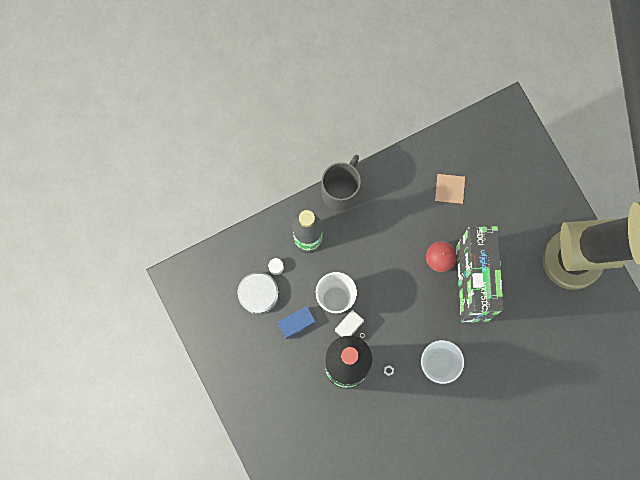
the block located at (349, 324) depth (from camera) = 2.3 meters
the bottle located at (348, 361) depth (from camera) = 2.0 meters
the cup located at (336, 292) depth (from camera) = 2.3 meters
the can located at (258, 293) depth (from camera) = 2.3 meters
